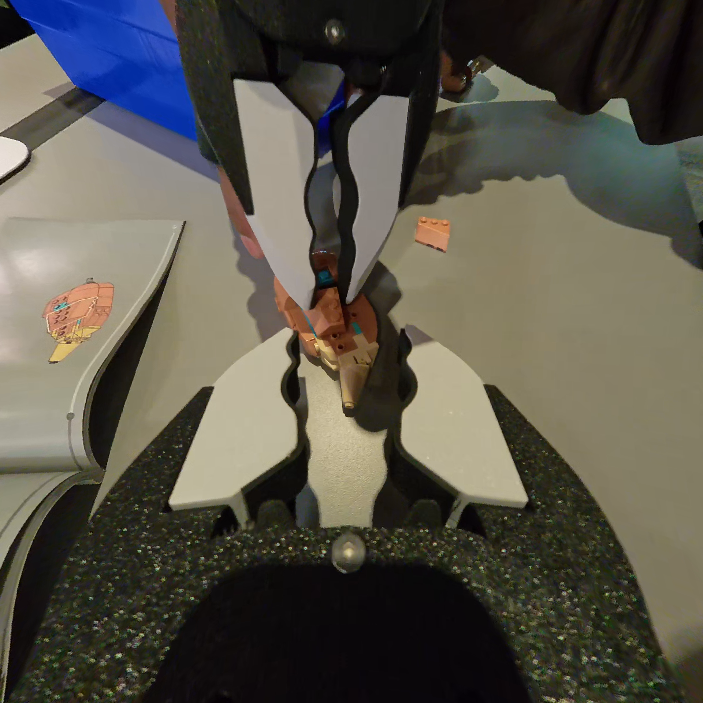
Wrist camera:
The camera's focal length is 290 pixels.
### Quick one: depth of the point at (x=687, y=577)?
0.134 m

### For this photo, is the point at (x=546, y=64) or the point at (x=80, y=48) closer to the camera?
the point at (x=546, y=64)

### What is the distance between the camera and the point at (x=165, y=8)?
0.114 m

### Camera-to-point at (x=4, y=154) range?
0.254 m

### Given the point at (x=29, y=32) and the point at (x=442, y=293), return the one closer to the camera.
the point at (x=442, y=293)

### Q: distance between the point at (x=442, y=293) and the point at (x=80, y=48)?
0.376 m

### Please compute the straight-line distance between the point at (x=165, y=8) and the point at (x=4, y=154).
0.270 m

